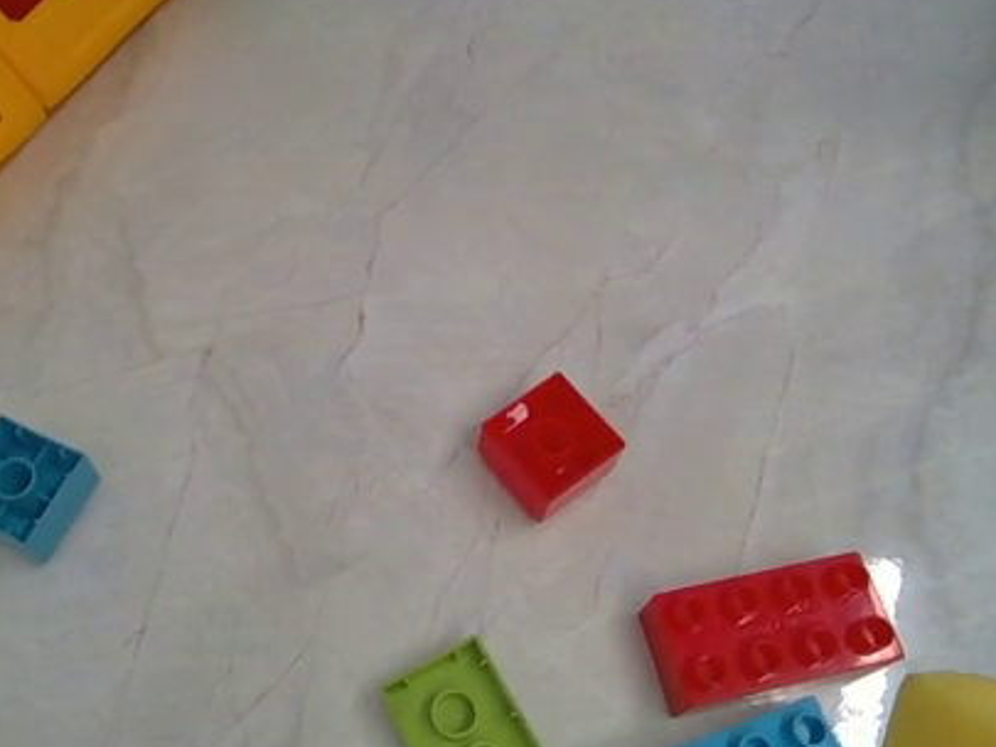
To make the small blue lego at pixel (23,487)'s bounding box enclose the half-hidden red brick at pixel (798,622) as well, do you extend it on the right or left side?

right

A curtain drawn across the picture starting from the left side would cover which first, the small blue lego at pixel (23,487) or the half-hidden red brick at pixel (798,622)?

the small blue lego

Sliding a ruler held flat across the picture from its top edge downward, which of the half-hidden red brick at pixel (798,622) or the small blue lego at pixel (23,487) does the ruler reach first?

the small blue lego

